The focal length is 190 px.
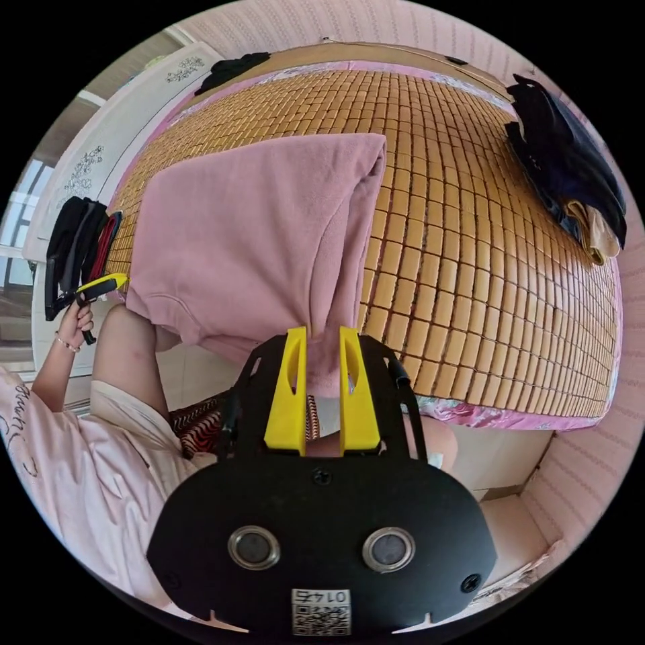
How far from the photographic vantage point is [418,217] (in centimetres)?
20.0

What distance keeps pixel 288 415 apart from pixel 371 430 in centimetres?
3.2

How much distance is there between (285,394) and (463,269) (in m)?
0.24

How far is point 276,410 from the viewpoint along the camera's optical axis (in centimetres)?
6.9

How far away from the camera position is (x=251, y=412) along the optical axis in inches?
2.65

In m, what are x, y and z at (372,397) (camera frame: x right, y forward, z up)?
(0.020, 0.074, -0.028)

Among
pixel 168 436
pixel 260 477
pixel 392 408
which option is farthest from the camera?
pixel 168 436

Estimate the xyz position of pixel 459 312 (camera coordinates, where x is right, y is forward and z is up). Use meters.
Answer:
(0.162, 0.192, 0.021)

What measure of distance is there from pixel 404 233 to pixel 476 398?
0.23 metres

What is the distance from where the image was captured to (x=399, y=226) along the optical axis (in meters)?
0.20

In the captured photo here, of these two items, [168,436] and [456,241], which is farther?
[168,436]

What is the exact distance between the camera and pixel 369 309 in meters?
0.21

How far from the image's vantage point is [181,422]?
0.34 metres

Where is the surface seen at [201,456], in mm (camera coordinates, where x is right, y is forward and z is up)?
(-239, 273, -247)

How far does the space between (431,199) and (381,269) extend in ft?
0.43

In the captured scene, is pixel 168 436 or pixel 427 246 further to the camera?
pixel 168 436

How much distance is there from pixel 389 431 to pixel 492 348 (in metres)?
0.22

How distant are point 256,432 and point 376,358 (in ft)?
0.21

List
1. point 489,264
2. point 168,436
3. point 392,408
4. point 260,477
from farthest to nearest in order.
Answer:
1. point 168,436
2. point 489,264
3. point 392,408
4. point 260,477

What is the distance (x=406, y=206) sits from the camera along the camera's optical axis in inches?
7.97

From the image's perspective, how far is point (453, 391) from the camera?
19.3cm

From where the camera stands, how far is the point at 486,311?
0.605 ft

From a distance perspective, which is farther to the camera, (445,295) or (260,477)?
(445,295)
